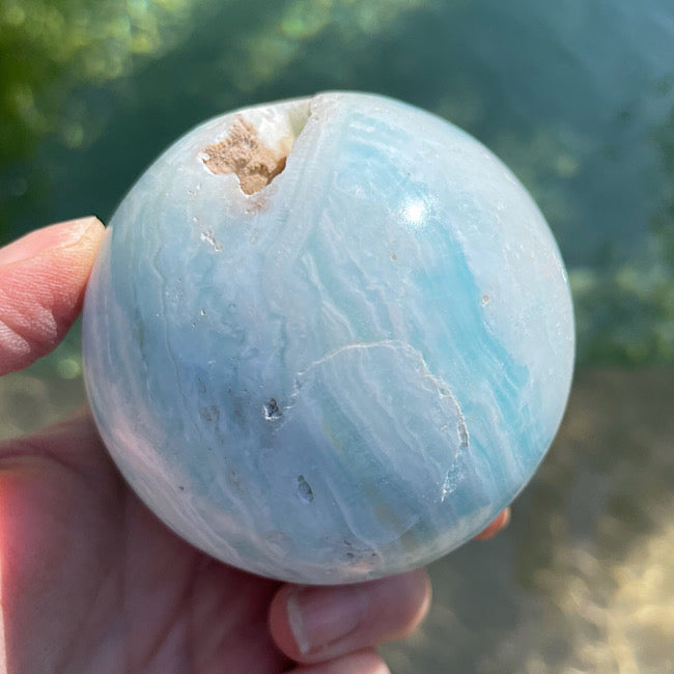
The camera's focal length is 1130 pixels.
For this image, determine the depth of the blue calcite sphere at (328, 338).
16.4 cm
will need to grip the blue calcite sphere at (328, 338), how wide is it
7.4 cm
